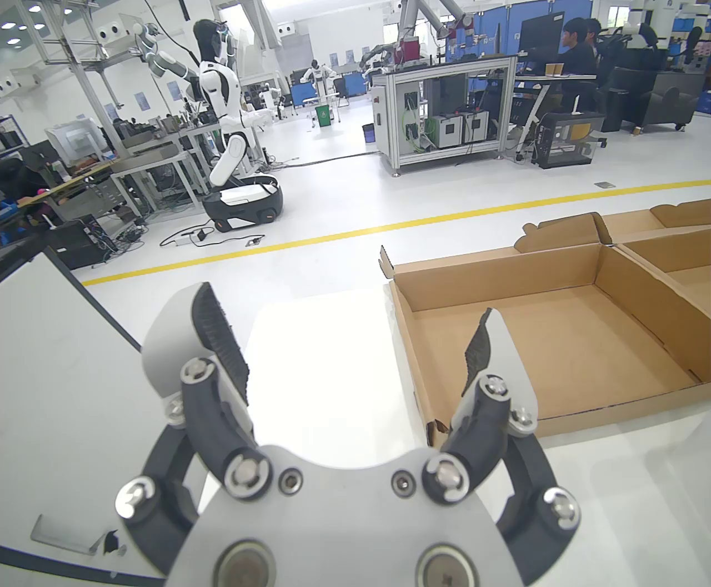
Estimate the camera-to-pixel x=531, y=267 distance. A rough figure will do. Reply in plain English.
Estimated at 38cm.
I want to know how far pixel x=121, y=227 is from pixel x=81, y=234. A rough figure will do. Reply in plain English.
About 79cm apart.
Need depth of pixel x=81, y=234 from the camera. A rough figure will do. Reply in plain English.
236cm, roughly.
